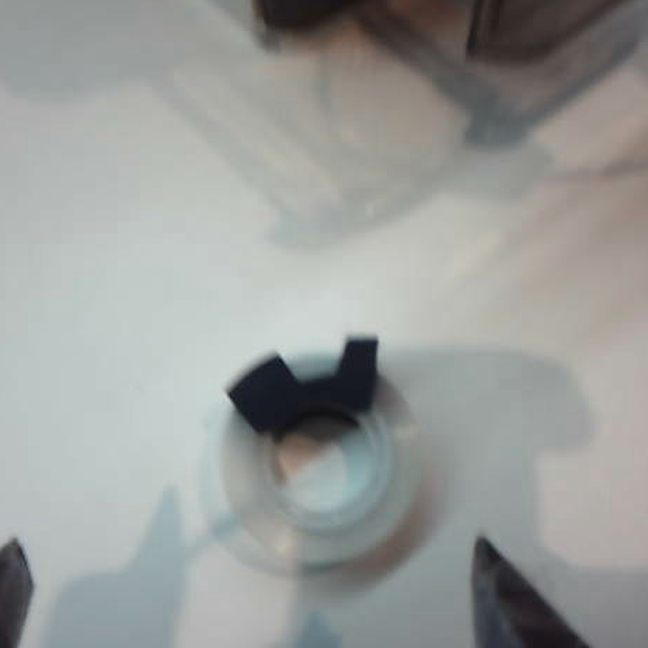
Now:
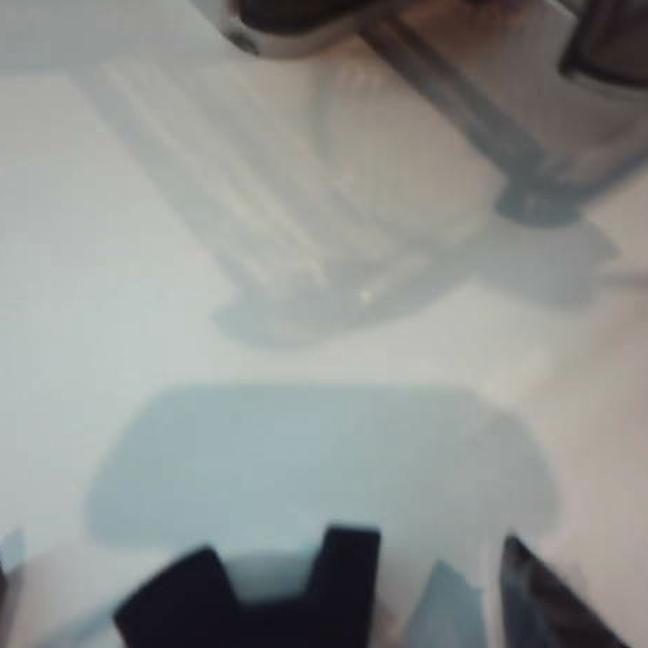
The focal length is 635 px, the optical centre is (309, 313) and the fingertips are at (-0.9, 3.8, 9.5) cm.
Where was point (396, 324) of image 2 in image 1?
[391, 225]
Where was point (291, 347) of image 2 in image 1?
[318, 247]
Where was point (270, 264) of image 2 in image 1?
[299, 196]
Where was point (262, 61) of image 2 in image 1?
[283, 52]
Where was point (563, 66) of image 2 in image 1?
[468, 49]
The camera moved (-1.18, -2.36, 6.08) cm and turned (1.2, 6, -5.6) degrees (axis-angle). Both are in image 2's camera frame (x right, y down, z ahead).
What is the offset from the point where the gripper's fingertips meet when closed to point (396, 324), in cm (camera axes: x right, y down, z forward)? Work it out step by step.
Match in image 1: (391, 225)
Lens distortion: small
Corrected for the turn = (391, 225) rotated by (-1.2, -6, 5.6) degrees = (331, 244)
Disparity in y = 244 - 324 = -80 px
Pixels from centre = 244 - 313 = -69 px
Depth = (focal length * move down - pixels from centre * move ahead) / disparity = (635 * (-2.36) - (-69) * 6.08) / (-80) = (-1498.6 - (-419.52)) / (-80) = -1079.08 / (-80) = 13.5 cm
Right of the camera = (x - centre x) * depth / focal length = (396 - 309) * 13.5 / 635 = 1.8 cm
Down from the camera = (y - centre y) * depth / focal length = (324 - 313) * 13.5 / 635 = 0.2 cm
From the fingertips = (right, down, depth) - fingertips = (1.8, 0.2, 13.5) - (-0.9, 3.8, 9.5) = (2.7, -3.6, 4.0) cm
Between the fingers? no
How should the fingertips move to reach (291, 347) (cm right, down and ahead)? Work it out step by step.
Match in image 1: (318, 247)
Lens distortion: small
Corrected for the turn = (318, 247) rotated by (-1.2, -6, 5.6) degrees = (257, 258)
Disparity in y = 258 - 347 = -89 px
Pixels from centre = 258 - 313 = -55 px
Depth = (focal length * move down - pixels from centre * move ahead) / disparity = (635 * (-2.36) - (-55) * 6.08) / (-89) = (-1498.6 - (-334.4)) / (-89) = -1164.2 / (-89) = 13.1 cm
Right of the camera = (x - centre x) * depth / focal length = (291 - 309) * 13.1 / 635 = -0.4 cm
Down from the camera = (y - centre y) * depth / focal length = (347 - 313) * 13.1 / 635 = 0.7 cm
From the fingertips = (right, down, depth) - fingertips = (-0.4, 0.7, 13.1) - (-0.9, 3.8, 9.5) = (0.5, -3.1, 3.6) cm
Between the fingers? no
